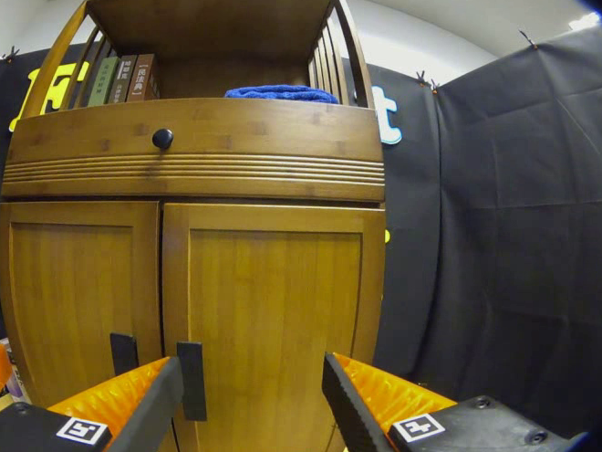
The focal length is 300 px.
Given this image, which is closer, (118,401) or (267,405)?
(118,401)

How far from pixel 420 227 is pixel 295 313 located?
104.5 centimetres

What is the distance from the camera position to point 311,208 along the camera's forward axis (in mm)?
352

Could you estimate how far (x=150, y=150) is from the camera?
0.329 m

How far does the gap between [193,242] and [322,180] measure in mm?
180

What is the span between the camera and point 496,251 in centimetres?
96.0

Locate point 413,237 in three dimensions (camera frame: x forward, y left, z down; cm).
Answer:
(121.4, -49.6, 5.7)

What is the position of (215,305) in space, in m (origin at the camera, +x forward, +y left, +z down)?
(0.326, 0.099, 0.108)

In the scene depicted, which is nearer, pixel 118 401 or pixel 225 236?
pixel 118 401

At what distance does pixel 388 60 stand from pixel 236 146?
159.8cm

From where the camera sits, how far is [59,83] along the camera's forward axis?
802 millimetres

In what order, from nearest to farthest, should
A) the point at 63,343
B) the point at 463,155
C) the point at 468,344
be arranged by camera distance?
the point at 63,343 < the point at 468,344 < the point at 463,155

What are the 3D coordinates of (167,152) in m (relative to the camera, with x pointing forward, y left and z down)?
(0.333, 0.167, -0.107)

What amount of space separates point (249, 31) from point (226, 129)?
2.041 ft

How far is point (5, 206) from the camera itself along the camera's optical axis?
0.264 metres

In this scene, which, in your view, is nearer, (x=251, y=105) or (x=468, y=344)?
(x=251, y=105)

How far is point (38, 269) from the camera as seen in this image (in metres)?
0.278

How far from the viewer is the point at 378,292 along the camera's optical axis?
0.361 meters

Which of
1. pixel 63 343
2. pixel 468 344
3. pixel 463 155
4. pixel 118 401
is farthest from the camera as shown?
pixel 463 155

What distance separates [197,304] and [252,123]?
0.889ft

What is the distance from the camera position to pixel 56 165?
29.4 cm

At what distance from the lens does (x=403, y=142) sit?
4.200 ft

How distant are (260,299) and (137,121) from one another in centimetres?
31.5
